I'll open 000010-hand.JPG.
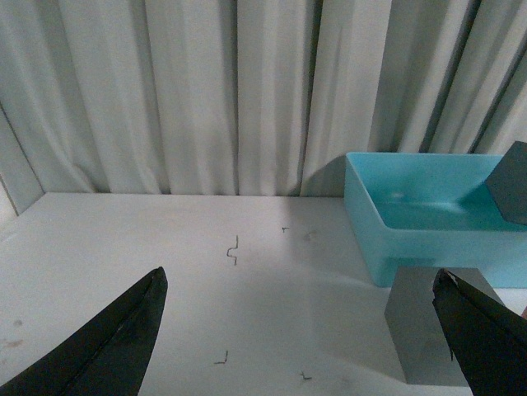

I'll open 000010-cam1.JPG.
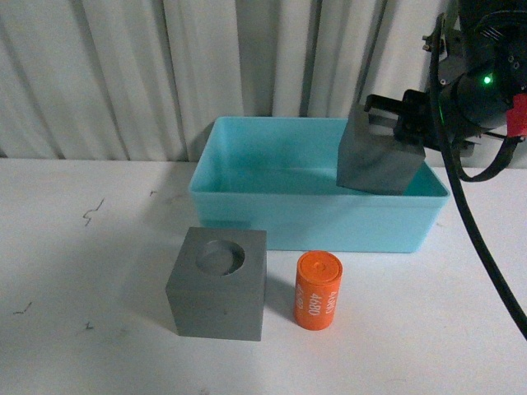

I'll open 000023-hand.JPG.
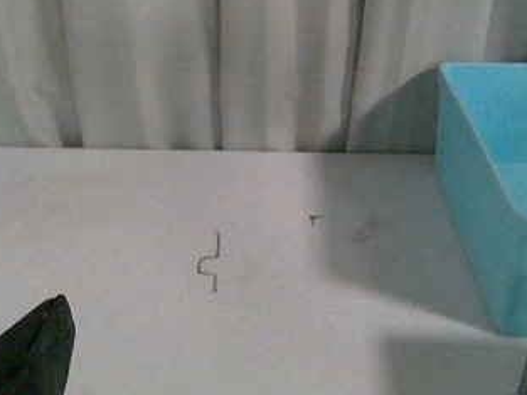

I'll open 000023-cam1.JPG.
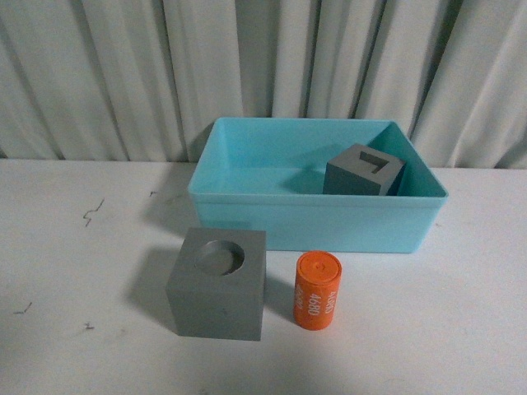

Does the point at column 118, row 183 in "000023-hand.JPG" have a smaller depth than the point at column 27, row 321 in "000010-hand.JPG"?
no
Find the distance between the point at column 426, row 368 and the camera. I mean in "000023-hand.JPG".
about 431 millimetres
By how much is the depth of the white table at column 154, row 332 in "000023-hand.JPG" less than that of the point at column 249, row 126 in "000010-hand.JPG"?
96 millimetres
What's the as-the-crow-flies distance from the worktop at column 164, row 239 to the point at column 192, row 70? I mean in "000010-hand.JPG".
about 269 millimetres
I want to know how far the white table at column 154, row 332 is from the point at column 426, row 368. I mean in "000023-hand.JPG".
about 180 millimetres
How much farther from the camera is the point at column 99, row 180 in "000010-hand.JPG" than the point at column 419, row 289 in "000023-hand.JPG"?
154 millimetres
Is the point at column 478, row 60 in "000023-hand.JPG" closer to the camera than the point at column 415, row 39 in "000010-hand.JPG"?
no
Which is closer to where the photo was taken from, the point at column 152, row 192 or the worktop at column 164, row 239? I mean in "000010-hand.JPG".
the worktop at column 164, row 239
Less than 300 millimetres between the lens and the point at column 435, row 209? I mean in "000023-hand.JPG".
no
